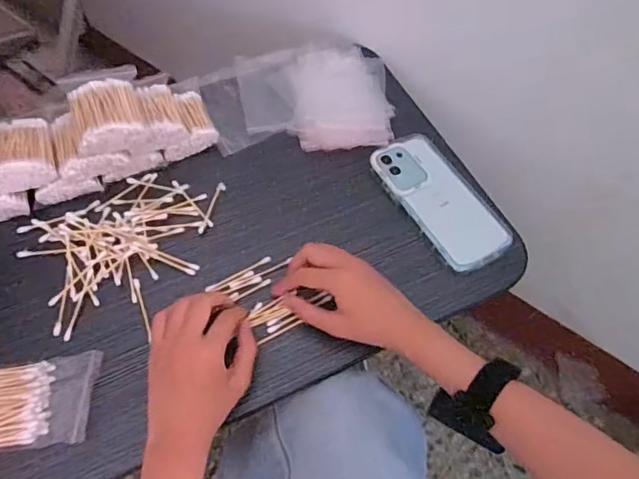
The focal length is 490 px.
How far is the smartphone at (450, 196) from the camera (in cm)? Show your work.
Edges: (391, 143), (493, 261)
Real size parallel to the image plane ≈ 16.8 cm
Apparent size = √((493 − 391)² + (261 − 143)²) = 156 px
Distance = focal length × real size / apparent size = 490 × 16.8 / 156 = 52.8 cm
